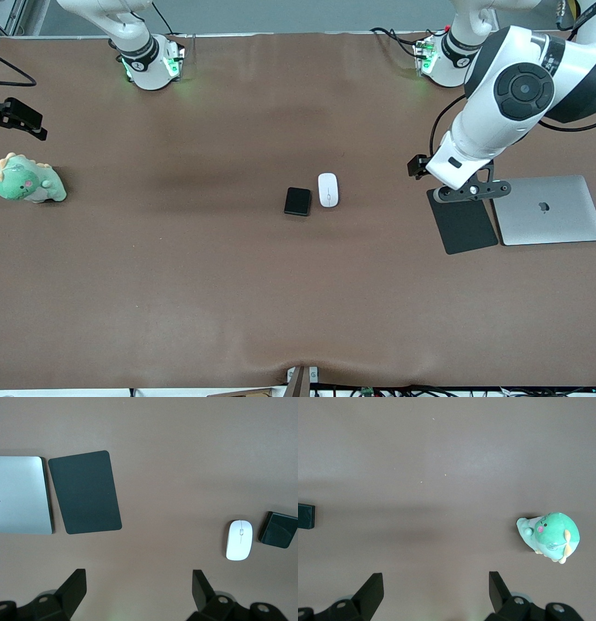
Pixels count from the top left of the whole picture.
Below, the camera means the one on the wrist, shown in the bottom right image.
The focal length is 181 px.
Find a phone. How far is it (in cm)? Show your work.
Location: (306, 516)
Opposite edges: (306, 504), (306, 529)
Apparent size = 529 - 504 = 25 px
Physical size: about 8.6 cm
Distance = focal length * physical size / apparent size = 181 * 8.6 / 25 = 62.3 cm
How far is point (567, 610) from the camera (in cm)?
9.3
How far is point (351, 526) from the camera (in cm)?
63.0
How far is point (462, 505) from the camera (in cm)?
61.1
